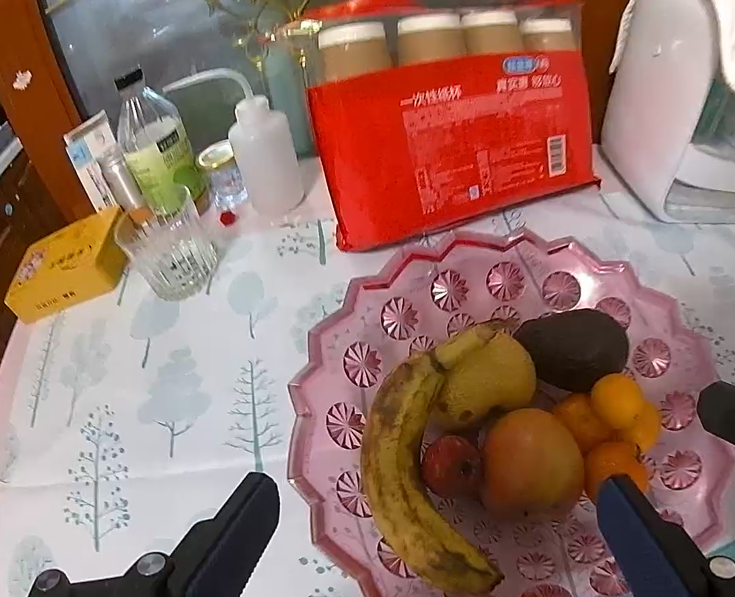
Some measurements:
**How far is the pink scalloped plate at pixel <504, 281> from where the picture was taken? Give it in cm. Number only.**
29.8

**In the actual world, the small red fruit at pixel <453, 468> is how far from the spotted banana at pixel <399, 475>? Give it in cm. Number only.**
2.8

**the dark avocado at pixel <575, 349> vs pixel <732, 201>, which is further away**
pixel <732, 201>

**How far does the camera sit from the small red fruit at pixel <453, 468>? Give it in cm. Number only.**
19.5

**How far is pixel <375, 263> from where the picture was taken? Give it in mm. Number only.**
381

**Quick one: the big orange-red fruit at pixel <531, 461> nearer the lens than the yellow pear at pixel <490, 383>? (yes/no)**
yes

